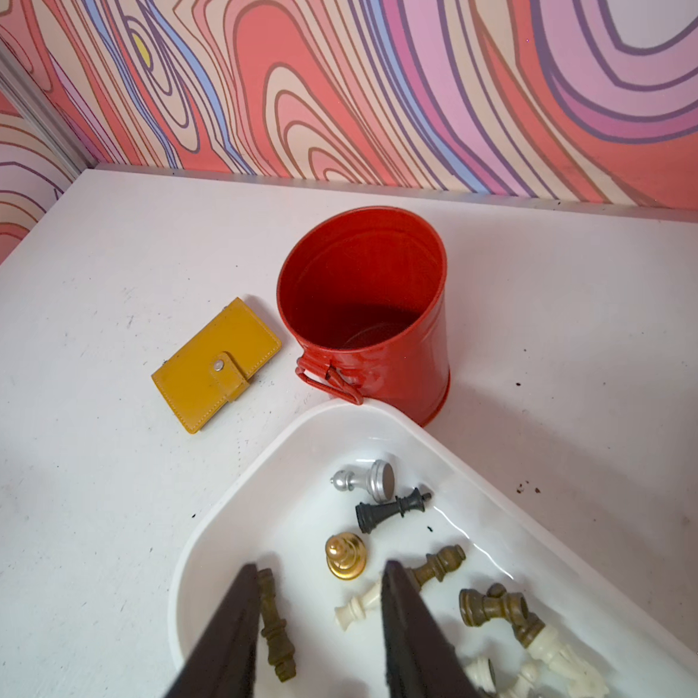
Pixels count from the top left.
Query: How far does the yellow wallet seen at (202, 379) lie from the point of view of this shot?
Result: About 349 mm from the camera.
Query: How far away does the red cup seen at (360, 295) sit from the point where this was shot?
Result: I'd estimate 285 mm.
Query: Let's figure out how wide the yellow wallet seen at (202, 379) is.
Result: The yellow wallet seen at (202, 379): about 105 mm.
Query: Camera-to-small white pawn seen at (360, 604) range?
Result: I'd estimate 237 mm.
